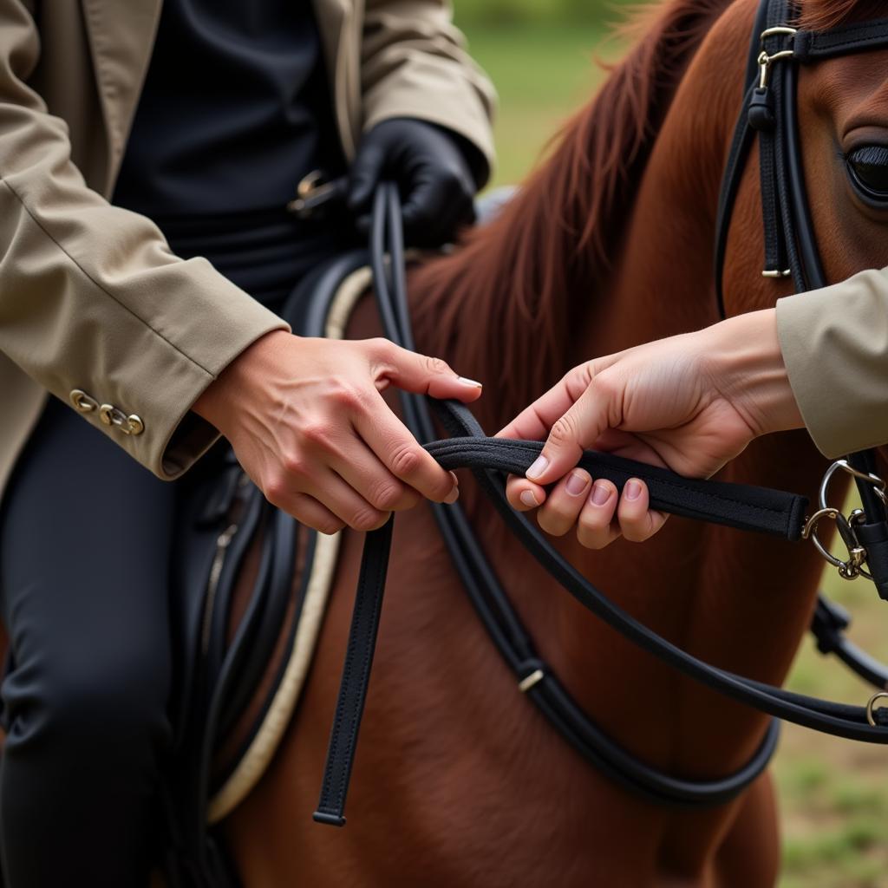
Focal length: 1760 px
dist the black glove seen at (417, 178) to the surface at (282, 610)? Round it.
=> 36 cm
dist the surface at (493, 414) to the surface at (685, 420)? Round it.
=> 27 cm
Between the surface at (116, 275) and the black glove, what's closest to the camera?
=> the surface at (116, 275)
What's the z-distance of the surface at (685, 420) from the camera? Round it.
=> 94 cm
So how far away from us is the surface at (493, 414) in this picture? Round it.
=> 119 cm
